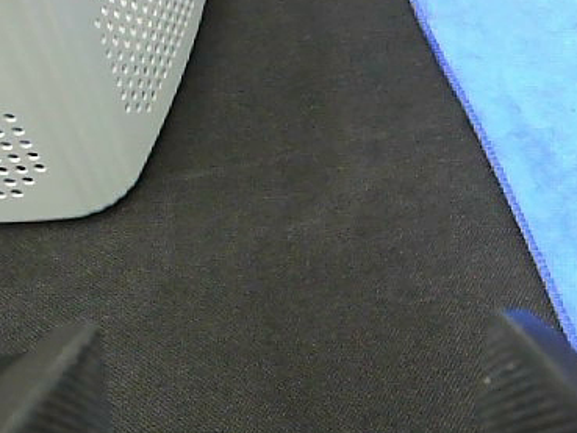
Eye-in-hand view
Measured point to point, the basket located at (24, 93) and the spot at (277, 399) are 19 cm apart.
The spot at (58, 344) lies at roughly 11 cm from the camera.
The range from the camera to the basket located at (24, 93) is 36 cm.
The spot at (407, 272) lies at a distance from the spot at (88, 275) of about 17 cm.
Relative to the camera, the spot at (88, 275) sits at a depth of 43 cm.
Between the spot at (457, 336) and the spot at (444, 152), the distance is 12 cm.
